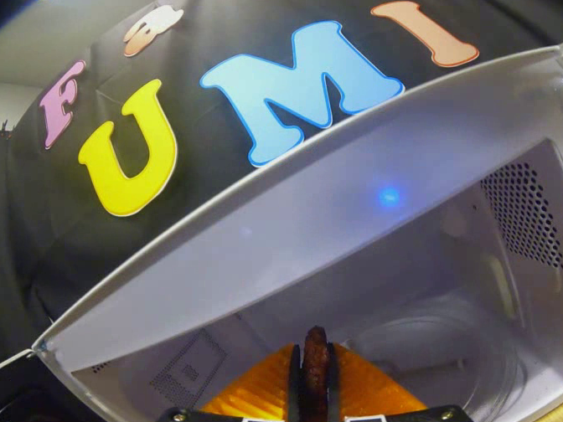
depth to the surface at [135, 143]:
55.3 cm.
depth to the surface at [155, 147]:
53.9 cm.
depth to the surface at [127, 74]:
58.9 cm.
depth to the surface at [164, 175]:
53.0 cm.
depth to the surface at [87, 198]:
57.3 cm.
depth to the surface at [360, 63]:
46.3 cm.
